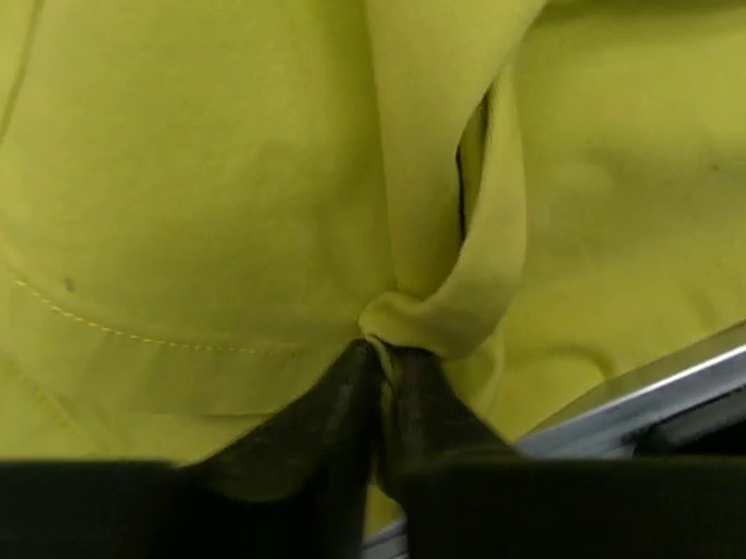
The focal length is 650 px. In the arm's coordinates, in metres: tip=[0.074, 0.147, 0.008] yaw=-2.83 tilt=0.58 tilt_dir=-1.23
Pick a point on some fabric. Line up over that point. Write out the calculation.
Fabric: pixel (532, 132)
Going straight down, the gripper lands at: (391, 359)
Offset right in the image ≈ 0.029 m
Offset up in the image ≈ 0.052 m
Image right, in the arm's axes = (cos(yaw), sin(yaw)) = (cos(-2.83), sin(-2.83)) = (-0.952, -0.307)
Image up, in the arm's axes = (-sin(yaw), cos(yaw)) = (0.307, -0.952)
Move = offset right × image right + offset up × image up = 0.029 × (-0.952, -0.307) + 0.052 × (0.307, -0.952) = (-0.012, -0.058) m
New position = tip + move = (0.074, 0.147) + (-0.012, -0.058) = (0.062, 0.089) m
Length of the move = √((-0.012)² + (-0.058)²) = 0.059 m
Lined up already (within 0.02 m)? 0.059 ≥ 0.02, so no
